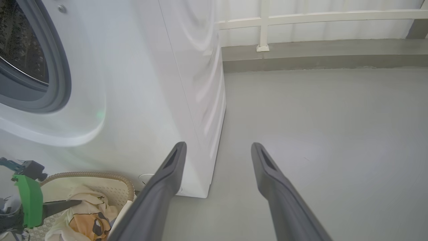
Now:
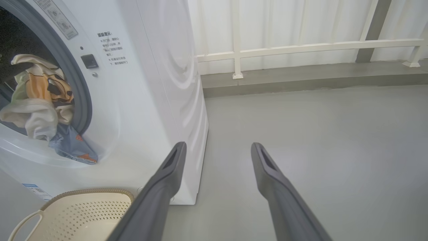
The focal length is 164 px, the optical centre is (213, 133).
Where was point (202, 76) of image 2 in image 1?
[221, 47]
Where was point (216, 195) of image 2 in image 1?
[231, 189]
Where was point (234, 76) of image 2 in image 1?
[258, 48]
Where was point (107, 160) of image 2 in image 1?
[98, 140]
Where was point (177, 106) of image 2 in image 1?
[188, 72]
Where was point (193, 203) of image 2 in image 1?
[204, 195]
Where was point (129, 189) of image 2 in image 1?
[128, 176]
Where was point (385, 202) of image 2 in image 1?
out of view
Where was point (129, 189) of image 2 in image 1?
[127, 176]
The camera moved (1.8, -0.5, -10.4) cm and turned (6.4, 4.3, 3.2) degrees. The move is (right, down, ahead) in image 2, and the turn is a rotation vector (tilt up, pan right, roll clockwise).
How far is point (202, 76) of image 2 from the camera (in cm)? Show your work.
In image 1: (221, 47)
Lens distortion: small
Without the rotation = (221, 47) rotated by (-6.4, -4.3, -3.2) degrees = (205, 69)
Parallax in y = 69 - 76 = -7 px, too small to triangulate
Estimated depth: about 117.9 cm
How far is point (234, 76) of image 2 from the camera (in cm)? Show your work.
In image 1: (258, 48)
Lens distortion: small
Without the rotation = (258, 48) rotated by (-6.4, -4.3, -3.2) degrees = (239, 69)
Parallax in y = 69 - 76 = -7 px, too small to triangulate
Estimated depth: about 108.5 cm
